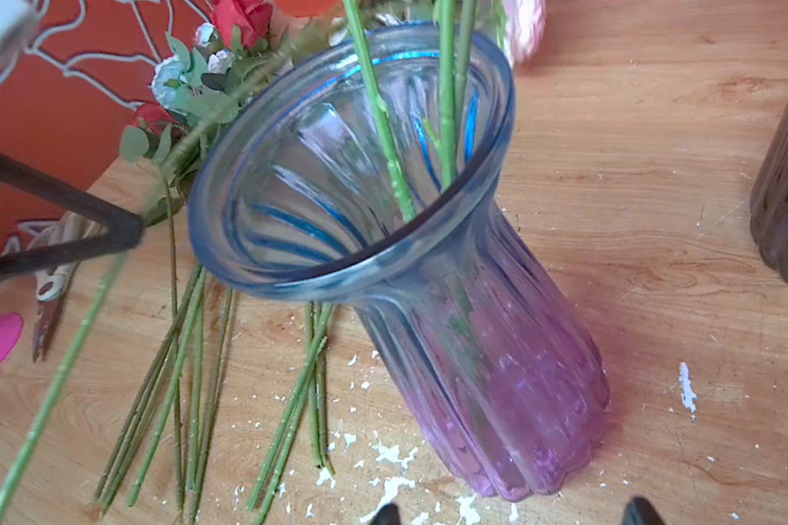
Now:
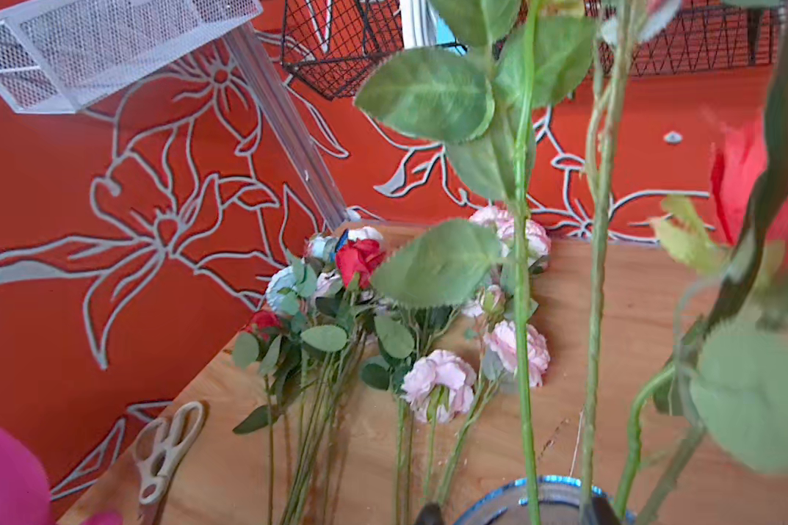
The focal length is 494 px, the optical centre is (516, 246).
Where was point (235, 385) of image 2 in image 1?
[132, 187]
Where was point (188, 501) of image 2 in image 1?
[91, 292]
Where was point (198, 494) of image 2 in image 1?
[101, 286]
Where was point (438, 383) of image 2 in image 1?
hidden
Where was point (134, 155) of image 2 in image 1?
out of view
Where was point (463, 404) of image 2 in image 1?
hidden
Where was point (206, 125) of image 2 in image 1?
out of view
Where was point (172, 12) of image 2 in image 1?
out of view
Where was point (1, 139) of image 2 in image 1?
out of view
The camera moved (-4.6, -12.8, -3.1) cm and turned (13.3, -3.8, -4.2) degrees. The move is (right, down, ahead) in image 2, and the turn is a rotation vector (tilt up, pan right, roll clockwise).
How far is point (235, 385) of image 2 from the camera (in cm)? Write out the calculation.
Same point in image 1: (132, 187)
Lens distortion: small, but non-square pixels can throw off triangulation
Depth ≈ 66.2 cm
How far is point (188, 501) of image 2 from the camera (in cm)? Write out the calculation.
Same point in image 1: (91, 292)
Lens distortion: small, but non-square pixels can throw off triangulation
Depth ≈ 54.0 cm
